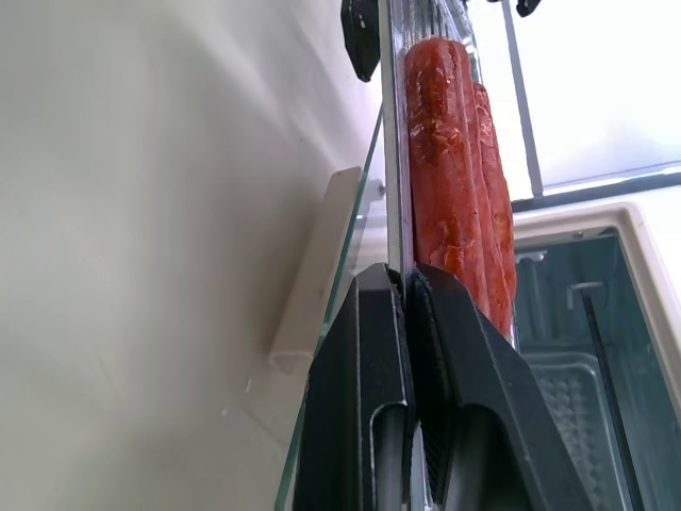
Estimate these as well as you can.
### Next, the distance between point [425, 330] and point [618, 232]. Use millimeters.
approx. 297mm

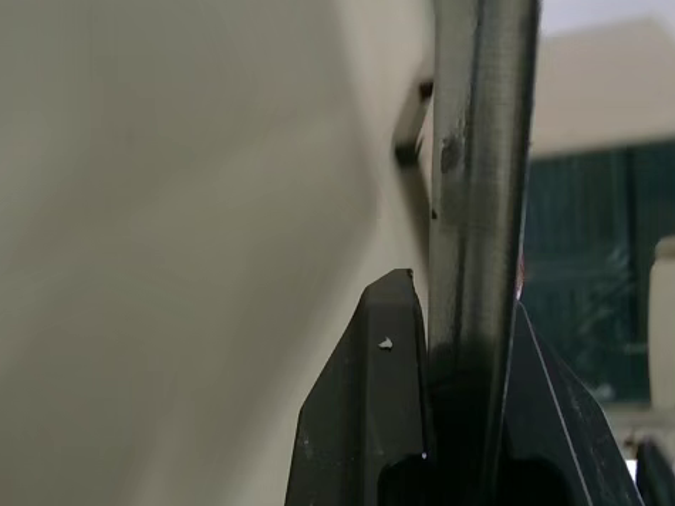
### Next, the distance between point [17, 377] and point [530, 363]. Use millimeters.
approx. 88mm

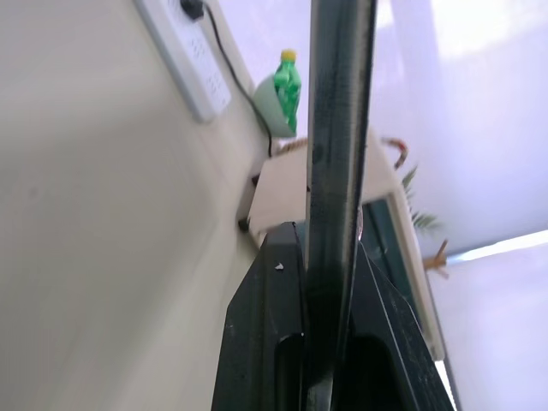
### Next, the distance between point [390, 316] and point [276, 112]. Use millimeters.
approx. 567mm

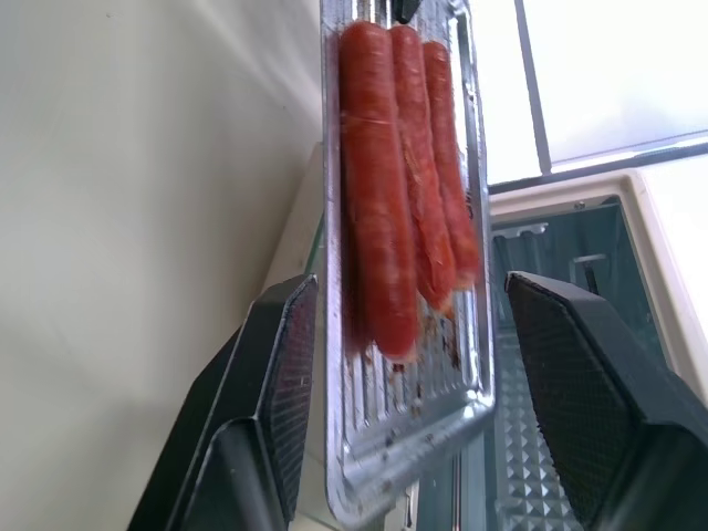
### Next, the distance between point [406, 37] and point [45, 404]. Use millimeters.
approx. 158mm

